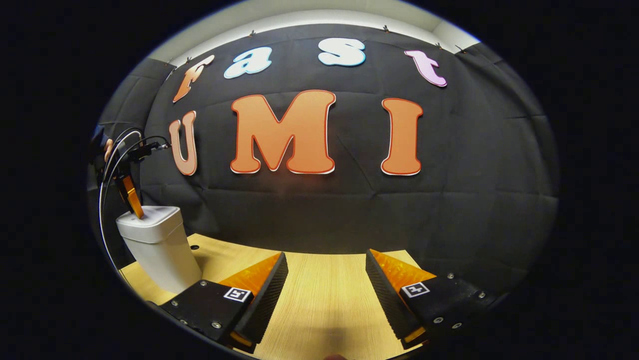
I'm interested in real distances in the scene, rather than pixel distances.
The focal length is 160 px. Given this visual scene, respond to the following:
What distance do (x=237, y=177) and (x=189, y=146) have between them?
0.998 feet

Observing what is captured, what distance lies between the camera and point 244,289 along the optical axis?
0.075 meters

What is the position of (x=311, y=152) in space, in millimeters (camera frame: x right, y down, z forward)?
(-30, -117, 506)

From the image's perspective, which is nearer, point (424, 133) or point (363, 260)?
point (424, 133)

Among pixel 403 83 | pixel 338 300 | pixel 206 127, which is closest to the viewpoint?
pixel 338 300

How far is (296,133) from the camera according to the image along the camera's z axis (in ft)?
1.612

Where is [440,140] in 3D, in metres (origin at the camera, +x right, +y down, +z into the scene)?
(0.481, -0.203, 0.491)

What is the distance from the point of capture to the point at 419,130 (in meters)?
0.486

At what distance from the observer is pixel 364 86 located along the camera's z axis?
1.502 feet

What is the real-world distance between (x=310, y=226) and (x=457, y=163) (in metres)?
0.707

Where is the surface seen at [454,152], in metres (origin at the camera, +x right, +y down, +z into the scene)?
(0.578, -0.159, 0.498)

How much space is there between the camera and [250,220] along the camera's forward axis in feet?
1.953

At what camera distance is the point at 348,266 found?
0.551 metres

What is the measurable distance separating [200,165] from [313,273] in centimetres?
66.5

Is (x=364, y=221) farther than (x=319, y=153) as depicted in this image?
Yes

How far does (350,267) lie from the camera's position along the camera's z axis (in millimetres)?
543

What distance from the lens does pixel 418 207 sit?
0.564m

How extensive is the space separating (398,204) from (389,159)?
0.201 metres

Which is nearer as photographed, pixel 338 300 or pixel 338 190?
pixel 338 300

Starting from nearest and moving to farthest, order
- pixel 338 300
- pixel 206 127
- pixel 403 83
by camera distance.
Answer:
pixel 338 300 → pixel 403 83 → pixel 206 127

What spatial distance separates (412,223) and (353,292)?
398mm

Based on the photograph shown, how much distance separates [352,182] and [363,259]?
1.252 feet

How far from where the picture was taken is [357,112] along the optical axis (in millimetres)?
478
